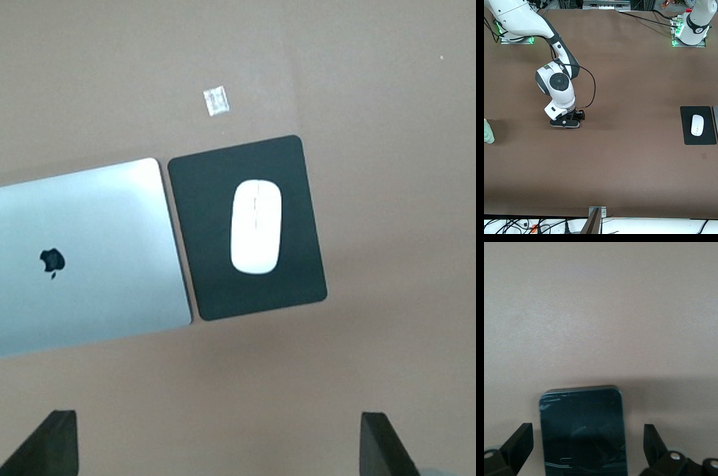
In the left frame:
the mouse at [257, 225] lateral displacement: right: 1.8 cm
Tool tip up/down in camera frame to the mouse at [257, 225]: up
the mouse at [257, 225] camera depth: 58.4 cm
